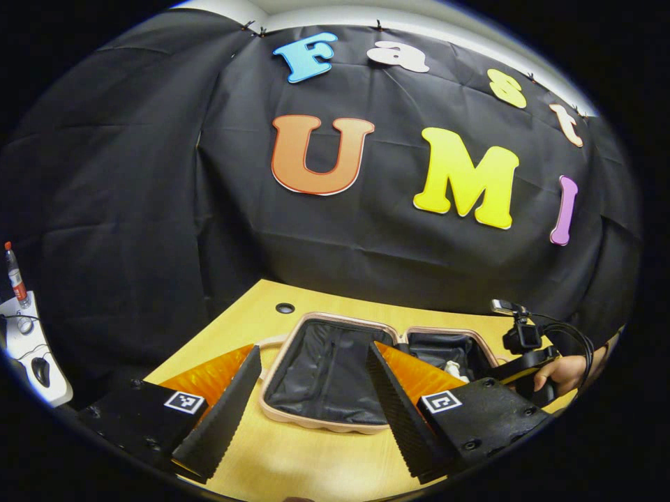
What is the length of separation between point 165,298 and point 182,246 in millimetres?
201

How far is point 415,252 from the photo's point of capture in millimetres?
620

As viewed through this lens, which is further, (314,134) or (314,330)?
(314,134)

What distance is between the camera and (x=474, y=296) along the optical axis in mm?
637

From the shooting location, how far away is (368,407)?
256mm

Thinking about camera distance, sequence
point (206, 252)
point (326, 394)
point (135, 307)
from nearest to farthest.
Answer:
1. point (326, 394)
2. point (135, 307)
3. point (206, 252)

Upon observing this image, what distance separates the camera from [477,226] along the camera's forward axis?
57.3 centimetres

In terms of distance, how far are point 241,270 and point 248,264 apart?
0.041 metres

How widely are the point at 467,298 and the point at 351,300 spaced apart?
40.5 centimetres

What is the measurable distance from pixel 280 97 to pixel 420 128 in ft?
1.527

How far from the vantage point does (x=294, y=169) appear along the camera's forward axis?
60.7cm

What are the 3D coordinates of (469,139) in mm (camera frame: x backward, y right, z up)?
(-510, 425, 390)

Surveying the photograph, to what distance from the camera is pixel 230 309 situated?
19.84 inches

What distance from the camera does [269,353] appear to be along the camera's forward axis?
0.382 metres

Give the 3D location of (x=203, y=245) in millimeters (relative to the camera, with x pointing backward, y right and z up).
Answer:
(-638, -433, 24)

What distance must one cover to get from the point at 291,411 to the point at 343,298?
1.505 feet

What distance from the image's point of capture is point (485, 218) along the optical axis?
56.3 centimetres

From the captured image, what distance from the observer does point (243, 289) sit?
2.388 ft

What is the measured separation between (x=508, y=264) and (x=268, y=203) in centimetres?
82.6

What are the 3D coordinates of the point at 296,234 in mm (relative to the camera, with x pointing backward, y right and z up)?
(-656, -116, 56)

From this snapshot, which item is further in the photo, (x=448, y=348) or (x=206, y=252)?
(x=206, y=252)

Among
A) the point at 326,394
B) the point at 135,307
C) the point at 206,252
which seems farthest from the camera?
the point at 206,252
